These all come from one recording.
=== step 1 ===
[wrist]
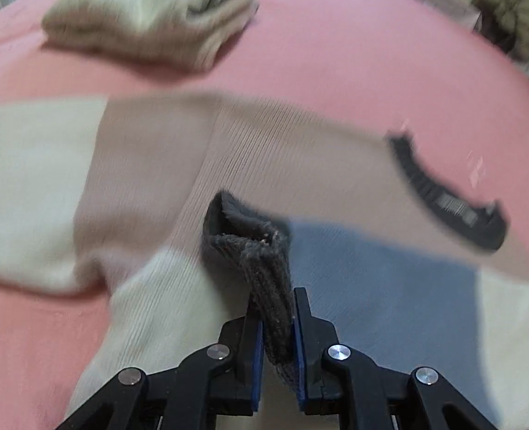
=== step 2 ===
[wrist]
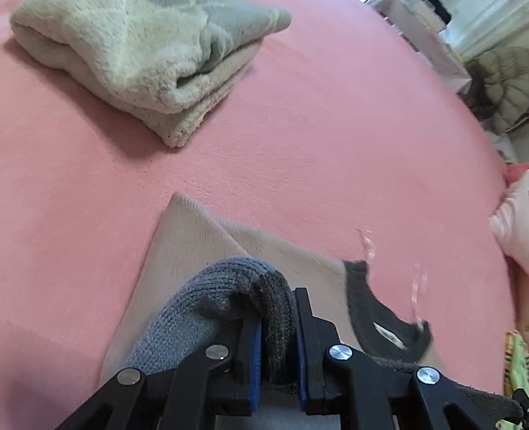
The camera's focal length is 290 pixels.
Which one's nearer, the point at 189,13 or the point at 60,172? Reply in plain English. The point at 189,13 and the point at 60,172 differ in depth, and the closer of them is the point at 60,172.
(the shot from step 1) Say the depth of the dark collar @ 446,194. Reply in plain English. The estimated depth of the dark collar @ 446,194 from the camera is 21.3 centimeters.
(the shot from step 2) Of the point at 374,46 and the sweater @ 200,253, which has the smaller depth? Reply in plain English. Between the point at 374,46 and the sweater @ 200,253, the one more in the foreground is the sweater @ 200,253.
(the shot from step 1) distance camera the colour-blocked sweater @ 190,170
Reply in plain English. The colour-blocked sweater @ 190,170 lies at roughly 16.1 centimeters from the camera.
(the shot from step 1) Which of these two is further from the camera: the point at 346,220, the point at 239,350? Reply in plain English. Of the point at 346,220 and the point at 239,350, the camera is farther from the point at 346,220.
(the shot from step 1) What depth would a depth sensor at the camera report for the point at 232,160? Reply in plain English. In camera coordinates, the point at 232,160 has a depth of 17.2 centimeters.
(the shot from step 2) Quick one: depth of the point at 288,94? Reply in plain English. The camera sees the point at 288,94 at a depth of 31.9 centimeters.
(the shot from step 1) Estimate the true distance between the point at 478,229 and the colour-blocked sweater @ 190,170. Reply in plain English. The straight-line distance between the point at 478,229 and the colour-blocked sweater @ 190,170 is 24.0 centimeters.
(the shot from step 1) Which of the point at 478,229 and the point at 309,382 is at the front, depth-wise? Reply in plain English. Between the point at 478,229 and the point at 309,382, the one that comes first in depth is the point at 309,382.
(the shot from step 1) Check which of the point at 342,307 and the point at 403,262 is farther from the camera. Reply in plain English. When the point at 342,307 and the point at 403,262 are compared by camera distance, the farther is the point at 403,262.
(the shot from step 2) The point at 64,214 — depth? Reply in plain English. Seen from the camera, the point at 64,214 lies at a depth of 15.0 centimeters.
